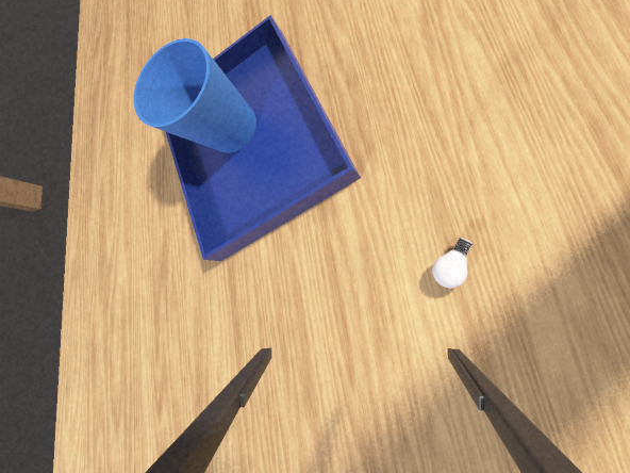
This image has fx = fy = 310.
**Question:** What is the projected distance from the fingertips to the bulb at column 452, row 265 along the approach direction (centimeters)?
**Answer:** 10.2 centimeters along the approach axis.

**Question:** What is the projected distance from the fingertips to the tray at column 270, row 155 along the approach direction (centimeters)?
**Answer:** 19.9 centimeters along the approach axis.

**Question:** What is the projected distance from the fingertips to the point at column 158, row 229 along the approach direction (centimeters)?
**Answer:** 22.5 centimeters along the approach axis.

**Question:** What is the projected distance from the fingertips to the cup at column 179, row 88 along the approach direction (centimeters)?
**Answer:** 18.6 centimeters along the approach axis.

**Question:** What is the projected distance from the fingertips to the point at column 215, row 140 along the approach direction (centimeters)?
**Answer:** 17.7 centimeters along the approach axis.

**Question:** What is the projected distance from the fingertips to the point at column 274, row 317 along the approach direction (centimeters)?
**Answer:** 15.8 centimeters along the approach axis.

